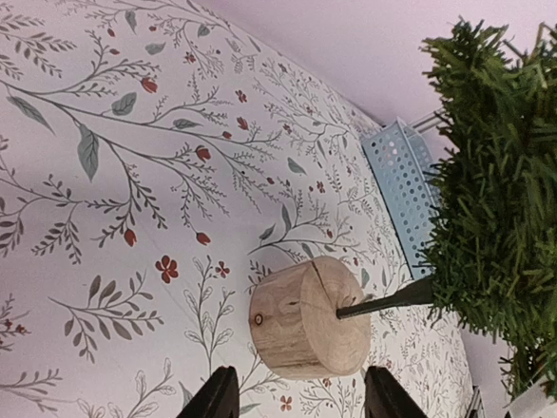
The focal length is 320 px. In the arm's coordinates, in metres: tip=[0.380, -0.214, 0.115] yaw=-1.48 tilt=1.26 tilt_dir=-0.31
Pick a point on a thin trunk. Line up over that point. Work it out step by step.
Thin trunk: at (416, 293)
Going straight down, the gripper lands at: (150, 384)
Offset right in the picture ~ 0.107 m
Offset up in the picture ~ 0.061 m
Picture right, in the arm's axes = (cos(yaw), sin(yaw)) = (cos(-1.48), sin(-1.48)) = (0.091, -0.996)
Picture up, in the arm's axes = (-sin(yaw), cos(yaw)) = (0.996, 0.091)
Move = offset right * picture right + offset up * picture up = 0.107 * (0.091, -0.996) + 0.061 * (0.996, 0.091) = (0.070, -0.101) m
New position = tip + move = (0.380, -0.214) + (0.070, -0.101) = (0.450, -0.315) m
Distance to move = sqrt(0.070**2 + (-0.101)**2) = 0.123 m
Lined up before moving (within 0.02 m)? 0.123 >= 0.02, so no
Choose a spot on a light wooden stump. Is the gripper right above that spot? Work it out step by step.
Light wooden stump: at (300, 338)
Going straight down, the gripper lands at: (150, 384)
Offset right in the picture ~ 0.077 m
Offset up in the picture ~ 0.040 m
Picture right, in the arm's axes = (cos(yaw), sin(yaw)) = (cos(-1.48), sin(-1.48)) = (0.091, -0.996)
Picture up, in the arm's axes = (-sin(yaw), cos(yaw)) = (0.996, 0.091)
Move = offset right * picture right + offset up * picture up = 0.077 * (0.091, -0.996) + 0.040 * (0.996, 0.091) = (0.047, -0.073) m
New position = tip + move = (0.380, -0.214) + (0.047, -0.073) = (0.427, -0.287) m
Distance to move = sqrt(0.047**2 + (-0.073)**2) = 0.087 m
Lined up (within 0.02 m)? 0.087 >= 0.02, so no
